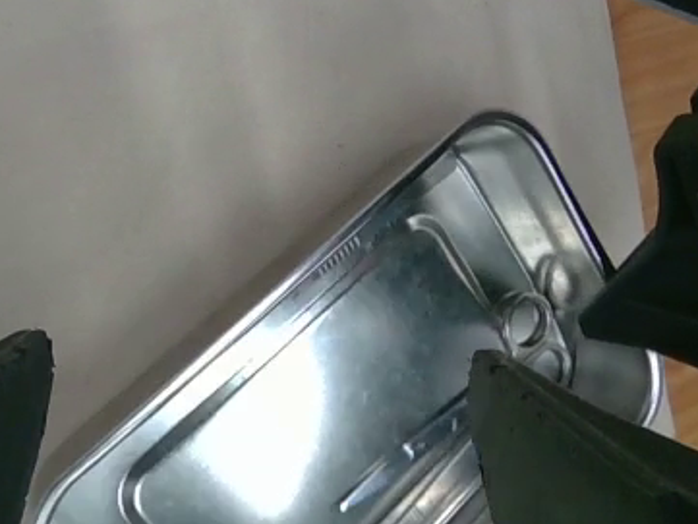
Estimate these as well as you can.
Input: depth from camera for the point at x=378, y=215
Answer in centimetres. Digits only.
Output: 31.8
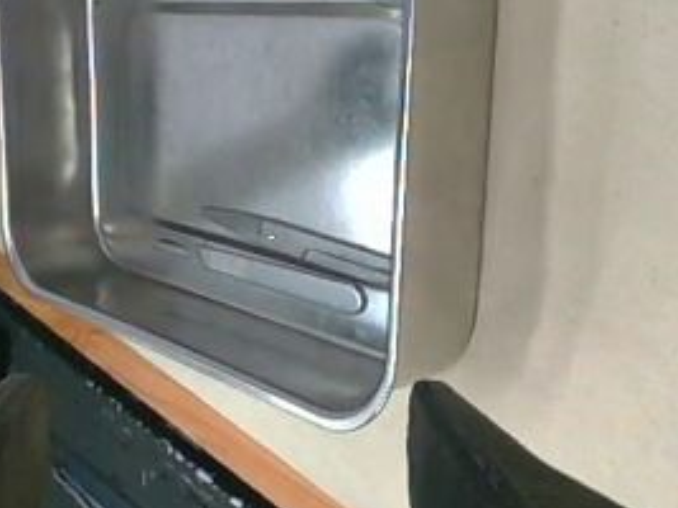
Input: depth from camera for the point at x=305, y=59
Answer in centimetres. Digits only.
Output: 35.0
